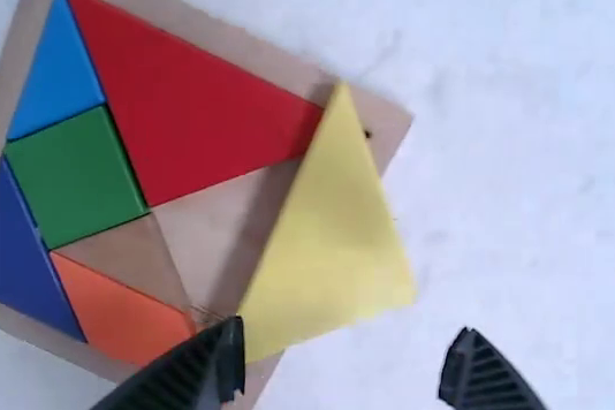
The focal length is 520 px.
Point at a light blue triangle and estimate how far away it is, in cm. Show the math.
Location: (58, 76)
Opposite edges: (33, 61), (97, 82)
Size in pixels = √((97 - 33)² + (82 - 61)²) = 67 px
Actual size ≈ 2.0 cm
Depth = focal length × actual size / size in pixels = 520 × 2.0 / 67 = 15.5 cm
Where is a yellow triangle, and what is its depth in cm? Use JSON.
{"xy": [327, 242], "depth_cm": 15.9}
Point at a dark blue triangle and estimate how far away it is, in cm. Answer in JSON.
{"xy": [4, 250], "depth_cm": 17.3}
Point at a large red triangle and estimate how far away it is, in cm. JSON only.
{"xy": [182, 100], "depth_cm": 15.3}
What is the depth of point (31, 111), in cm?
15.7
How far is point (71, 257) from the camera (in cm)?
17.0
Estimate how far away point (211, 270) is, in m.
0.174
